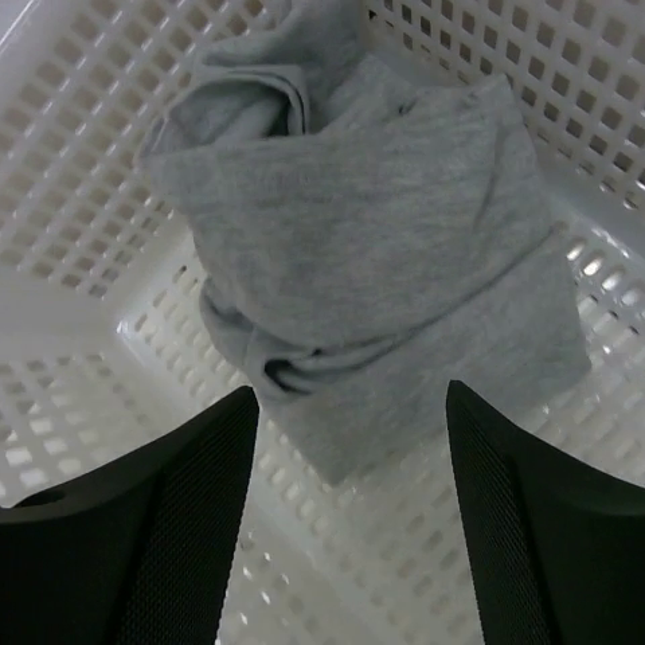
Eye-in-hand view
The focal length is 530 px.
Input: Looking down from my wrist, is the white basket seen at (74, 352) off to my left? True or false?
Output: true
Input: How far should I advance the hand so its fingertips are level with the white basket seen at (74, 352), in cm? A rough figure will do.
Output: around 7 cm
